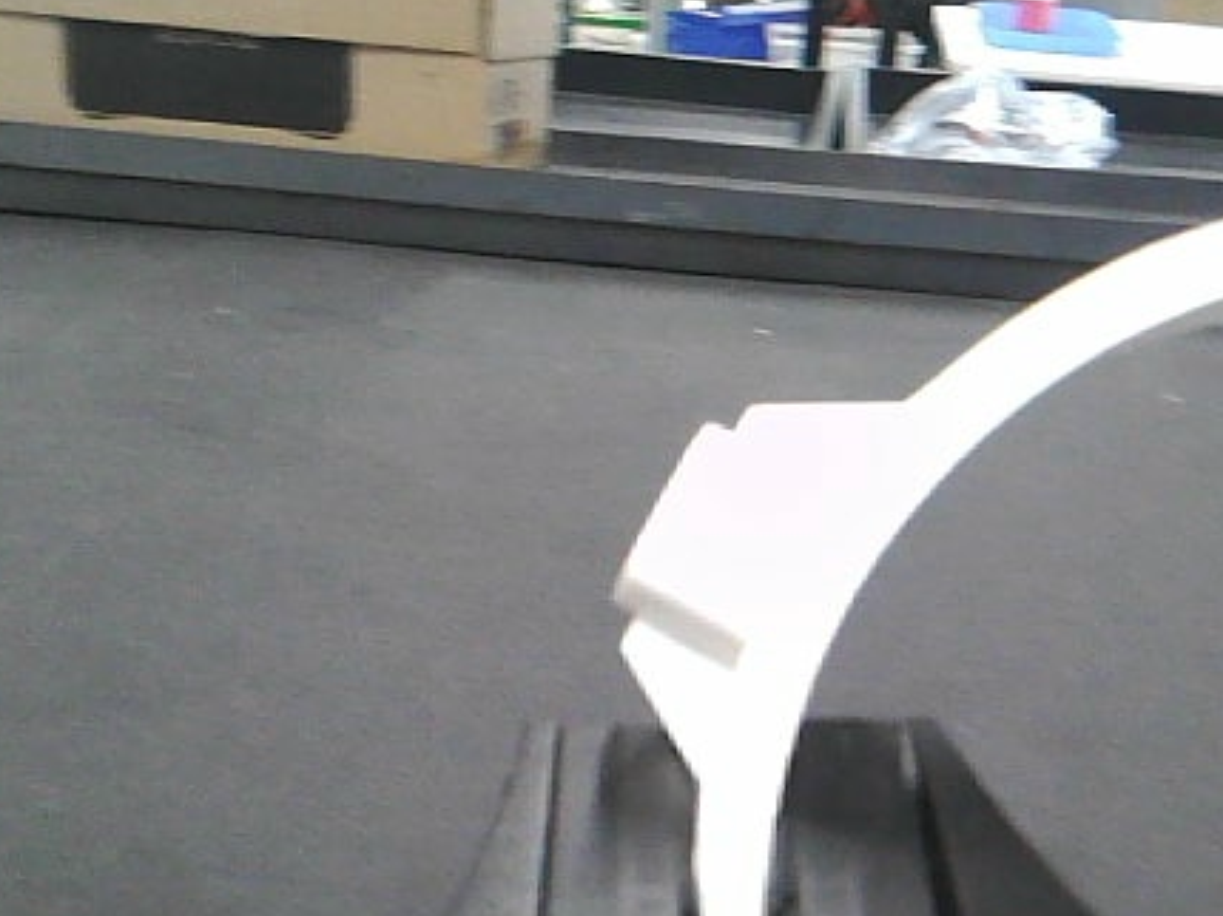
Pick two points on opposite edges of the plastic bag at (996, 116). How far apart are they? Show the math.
True size: about 27.5 cm
Endpoints: (899, 110), (1112, 125)
Size in pixels = sqrt((1112 - 899)^2 + (125 - 110)^2) = 214 px
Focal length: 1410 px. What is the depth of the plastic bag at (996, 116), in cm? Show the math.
Distance = focal length * true size / size in pixels = 1410 * 27.5 / 214 = 181.2 cm
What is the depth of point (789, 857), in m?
0.09
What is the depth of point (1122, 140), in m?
2.02
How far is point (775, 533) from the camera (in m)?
0.13
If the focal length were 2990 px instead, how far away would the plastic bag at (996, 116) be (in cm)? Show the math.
Distance = focal length * true size / size in pixels = 2990 * 27.5 / 214 = 384.2 cm
